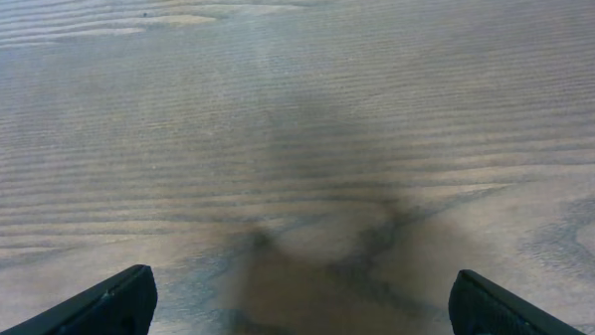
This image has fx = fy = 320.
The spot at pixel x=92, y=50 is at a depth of 10 inches.
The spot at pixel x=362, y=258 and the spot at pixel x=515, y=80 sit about 6 inches from each other.
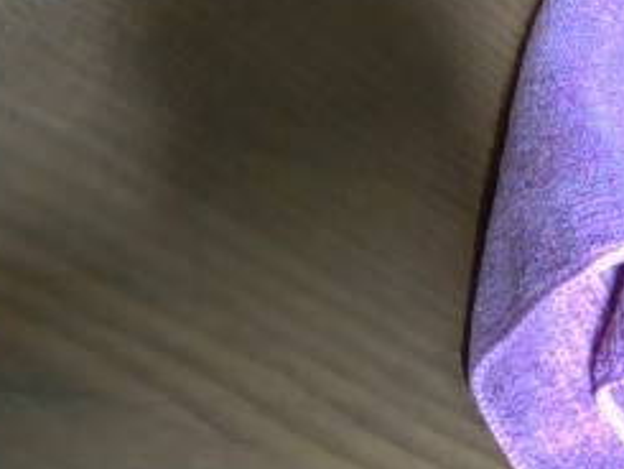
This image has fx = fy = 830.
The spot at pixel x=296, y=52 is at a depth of 8 inches.
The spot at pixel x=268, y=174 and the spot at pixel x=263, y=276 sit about 1 inch from each other.
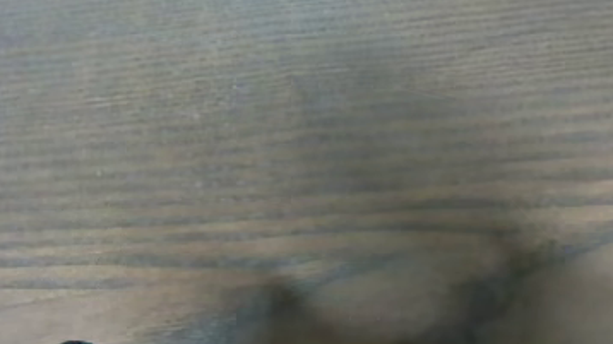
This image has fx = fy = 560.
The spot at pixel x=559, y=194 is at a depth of 7 inches.
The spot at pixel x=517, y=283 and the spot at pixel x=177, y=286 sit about 4 inches from each other.
